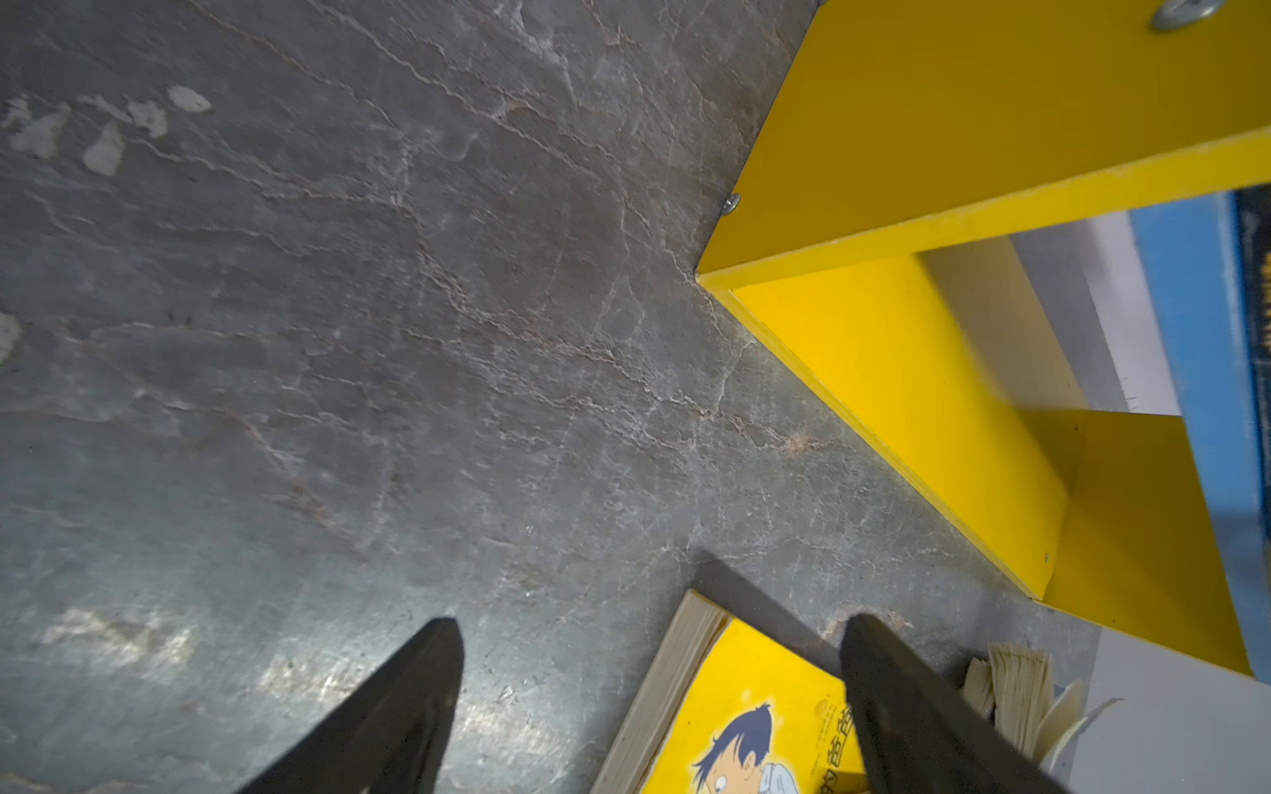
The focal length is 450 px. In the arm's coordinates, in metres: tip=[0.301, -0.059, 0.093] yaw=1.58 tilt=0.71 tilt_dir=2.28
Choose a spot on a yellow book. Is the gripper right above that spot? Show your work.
Yellow book: pixel (739, 718)
Where the gripper would land: (512, 532)
Gap right in the image ≈ 0.096 m
Gap up in the image ≈ -0.093 m
Image right, in the arm's axes = (cos(yaw), sin(yaw)) = (cos(1.58), sin(1.58)) = (-0.009, 1.000)
Image up, in the arm's axes = (-sin(yaw), cos(yaw)) = (-1.000, -0.009)
Move = gap right × image right + gap up × image up = 0.096 × (-0.009, 1.000) + (-0.093) × (-1.000, -0.009) = (0.092, 0.097) m
Goal = tip + move = (0.301, -0.059) + (0.092, 0.097) = (0.393, 0.038) m
Distance to move = √(0.092² + 0.097²) = 0.134 m
Lined up (within 0.02 m)? 0.134 ≥ 0.02, so no
